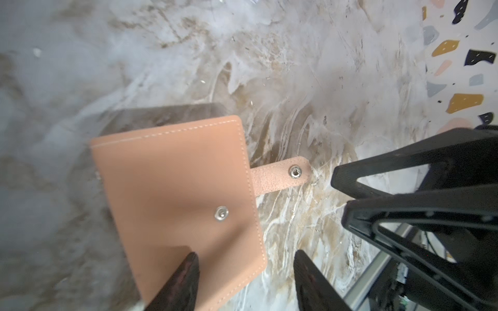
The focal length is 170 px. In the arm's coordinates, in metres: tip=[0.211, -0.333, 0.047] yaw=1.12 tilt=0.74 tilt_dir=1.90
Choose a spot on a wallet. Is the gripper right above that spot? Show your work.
Wallet: at (182, 185)
Going straight down, the gripper lands at: (237, 253)
Error right in the picture: about -0.031 m
Error up in the picture: about 0.039 m
Picture right, in the arm's axes = (cos(yaw), sin(yaw)) = (cos(1.12), sin(1.12)) = (0.436, 0.900)
Picture up, in the arm's axes = (-sin(yaw), cos(yaw)) = (-0.900, 0.436)
Move = error right * picture right + error up * picture up = -0.031 * (0.436, 0.900) + 0.039 * (-0.900, 0.436) = (-0.049, -0.011) m
New position = tip + move = (0.211, -0.333) + (-0.049, -0.011) = (0.162, -0.344) m
Distance to move = sqrt((-0.049)^2 + (-0.011)^2) = 0.050 m
Lined up (within 0.02 m)? 0.050 >= 0.02, so no
